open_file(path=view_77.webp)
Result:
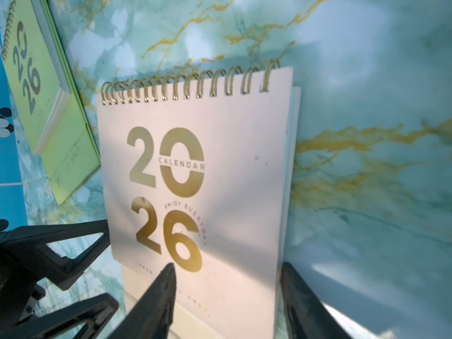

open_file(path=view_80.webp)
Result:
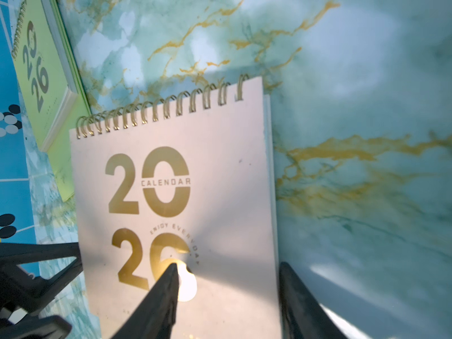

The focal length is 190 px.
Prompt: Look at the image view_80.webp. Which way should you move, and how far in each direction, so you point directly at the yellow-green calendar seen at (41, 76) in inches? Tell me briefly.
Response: About 8.8in left and 3.0in up.

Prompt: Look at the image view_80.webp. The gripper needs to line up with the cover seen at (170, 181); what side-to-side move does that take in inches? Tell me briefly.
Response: 1.2in left, approximately.

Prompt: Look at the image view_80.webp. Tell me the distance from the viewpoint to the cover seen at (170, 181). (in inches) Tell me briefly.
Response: Approximately 4.2in.

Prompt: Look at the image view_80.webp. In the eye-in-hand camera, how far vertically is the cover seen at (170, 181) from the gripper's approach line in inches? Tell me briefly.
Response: Moving 1.3in up aligns it.

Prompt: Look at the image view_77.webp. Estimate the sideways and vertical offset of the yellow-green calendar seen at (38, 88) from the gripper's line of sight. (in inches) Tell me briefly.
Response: Needs 8.6in left and 2.6in up to point at the yellow-green calendar seen at (38, 88).

